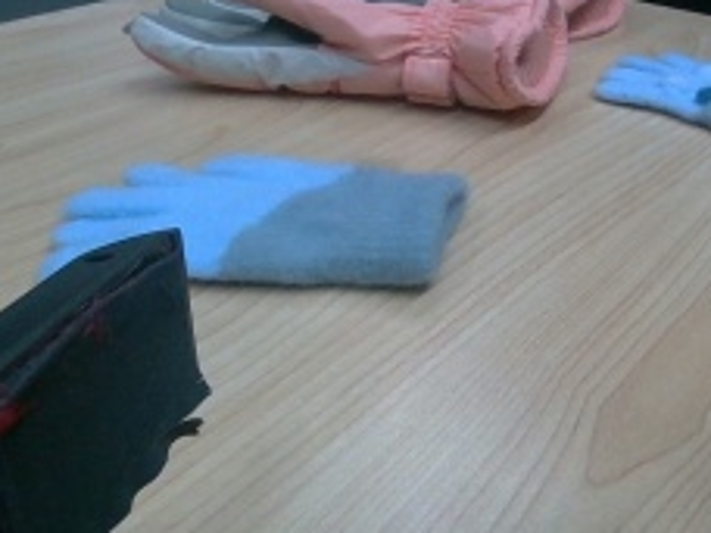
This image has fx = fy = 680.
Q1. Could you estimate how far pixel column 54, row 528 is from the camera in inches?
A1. 2.8 in

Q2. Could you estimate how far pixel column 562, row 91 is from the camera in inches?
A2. 12.9 in

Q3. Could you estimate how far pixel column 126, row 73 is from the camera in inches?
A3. 15.1 in

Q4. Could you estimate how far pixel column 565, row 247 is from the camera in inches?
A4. 8.7 in

